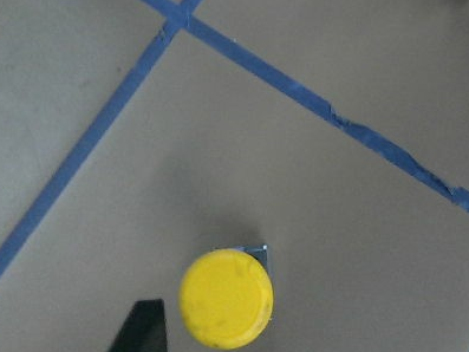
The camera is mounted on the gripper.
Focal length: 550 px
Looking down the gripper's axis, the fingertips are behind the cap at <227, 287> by 5.7 centimetres.
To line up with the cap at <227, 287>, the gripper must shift left.
